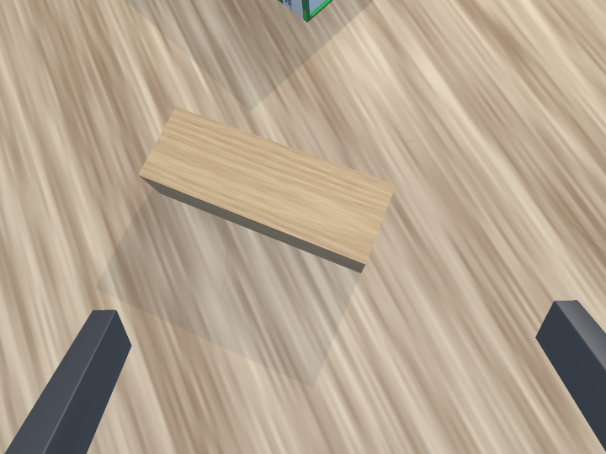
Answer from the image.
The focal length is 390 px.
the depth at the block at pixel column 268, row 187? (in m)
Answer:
0.144
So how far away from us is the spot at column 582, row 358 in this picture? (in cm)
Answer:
7.7
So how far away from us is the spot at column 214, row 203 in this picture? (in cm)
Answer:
14.4
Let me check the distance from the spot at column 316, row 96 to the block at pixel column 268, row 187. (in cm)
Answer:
5.8
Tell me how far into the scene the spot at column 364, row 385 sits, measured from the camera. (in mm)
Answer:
143
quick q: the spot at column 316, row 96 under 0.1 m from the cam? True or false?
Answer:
false
